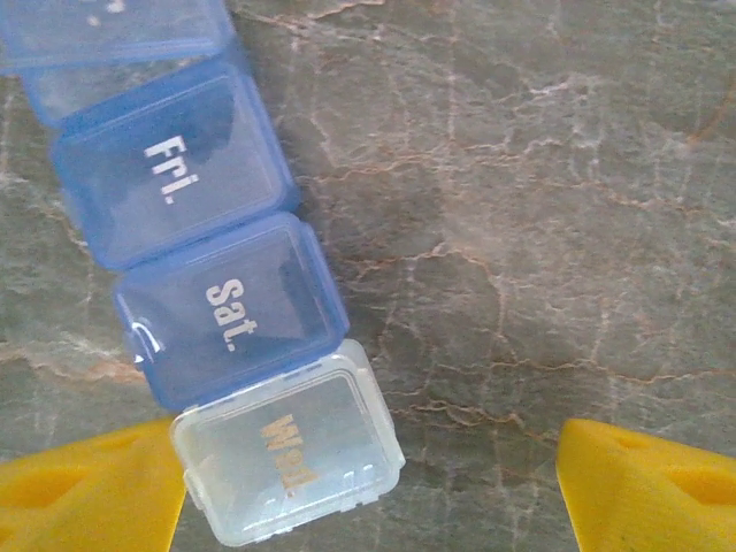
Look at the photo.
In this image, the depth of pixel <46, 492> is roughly 2.8 inches.
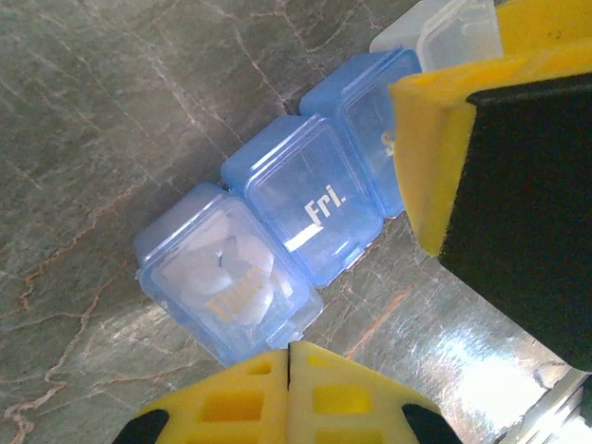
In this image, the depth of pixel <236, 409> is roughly 2.7 inches.
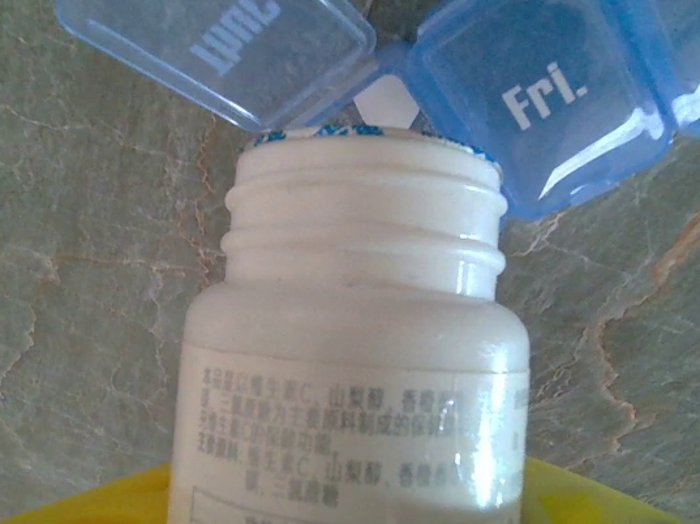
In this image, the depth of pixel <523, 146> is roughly 3.4 inches.
